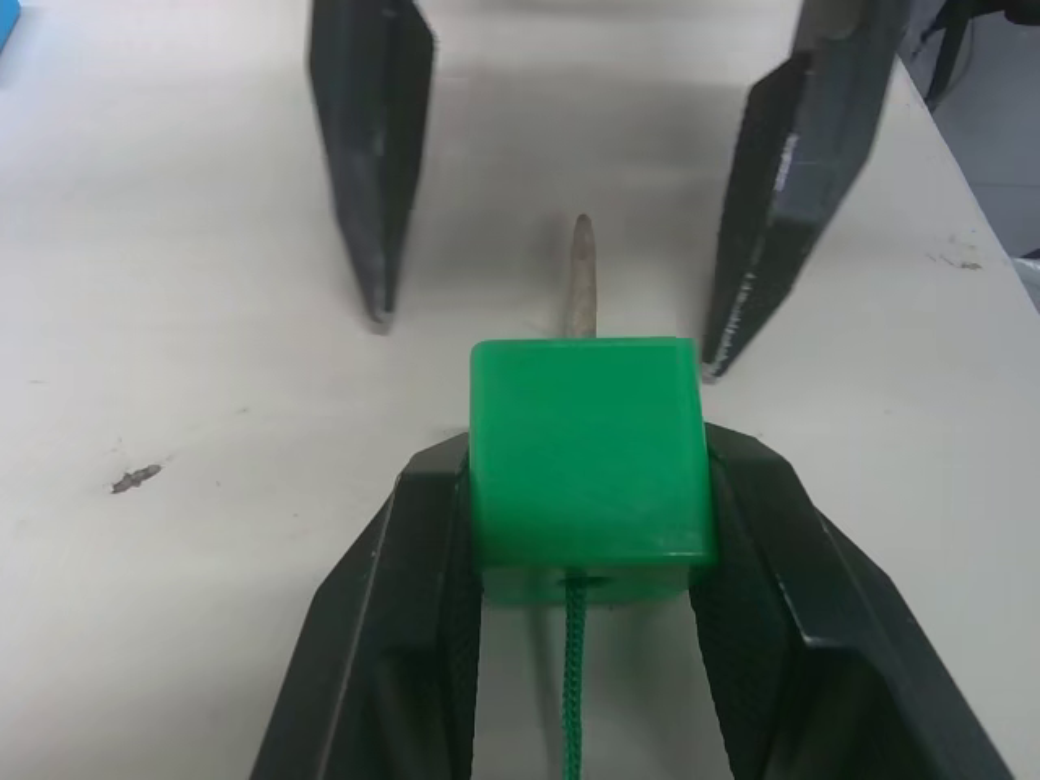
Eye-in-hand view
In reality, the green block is 28 millimeters wide.
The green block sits 73 millimeters from the camera.
